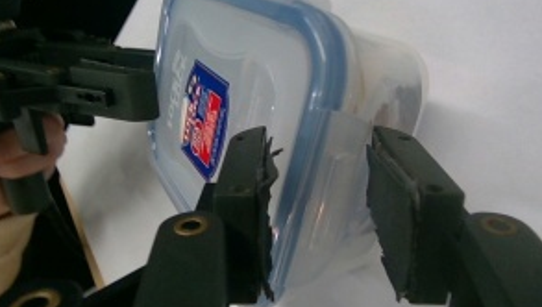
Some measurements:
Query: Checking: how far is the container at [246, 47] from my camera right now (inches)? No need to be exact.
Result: 5 in
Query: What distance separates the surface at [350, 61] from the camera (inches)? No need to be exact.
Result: 4 in
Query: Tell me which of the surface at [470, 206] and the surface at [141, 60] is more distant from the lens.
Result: The surface at [141, 60]
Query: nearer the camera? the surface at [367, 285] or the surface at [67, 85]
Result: The surface at [367, 285]
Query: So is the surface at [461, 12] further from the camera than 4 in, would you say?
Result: Yep
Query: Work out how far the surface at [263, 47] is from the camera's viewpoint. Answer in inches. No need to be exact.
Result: 5 in
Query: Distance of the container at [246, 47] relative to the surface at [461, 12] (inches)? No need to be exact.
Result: 4 in
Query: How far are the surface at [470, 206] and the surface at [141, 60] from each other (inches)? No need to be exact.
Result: 7 in
